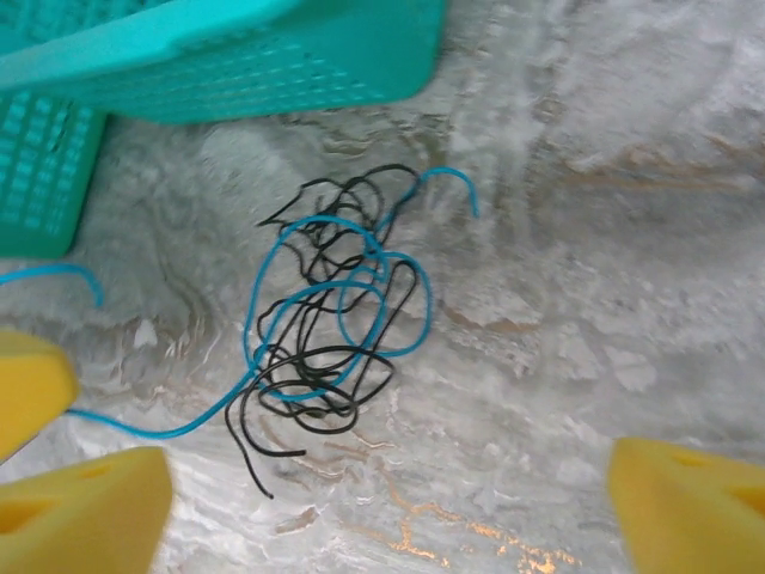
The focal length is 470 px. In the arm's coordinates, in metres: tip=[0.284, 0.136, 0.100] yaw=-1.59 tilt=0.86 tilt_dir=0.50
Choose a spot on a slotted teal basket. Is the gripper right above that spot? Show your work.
Slotted teal basket: at (49, 134)
Where the gripper would land: (508, 443)
Gap right in the picture ≈ -0.271 m
Gap up in the picture ≈ 0.191 m
Picture right, in the arm's axes = (cos(yaw), sin(yaw)) = (cos(-1.59), sin(-1.59)) = (-0.019, -1.000)
Picture up, in the arm's axes = (-sin(yaw), cos(yaw)) = (1.000, -0.019)
Move = gap right × picture right + gap up × picture up = -0.271 × (-0.019, -1.000) + 0.191 × (1.000, -0.019) = (0.196, 0.267) m
Goal = tip + move = (0.284, 0.136) + (0.196, 0.267) = (0.480, 0.403) m
Length of the move = √(0.196² + 0.267²) = 0.331 m
Lined up (within 0.02 m)? 0.331 ≥ 0.02, so no
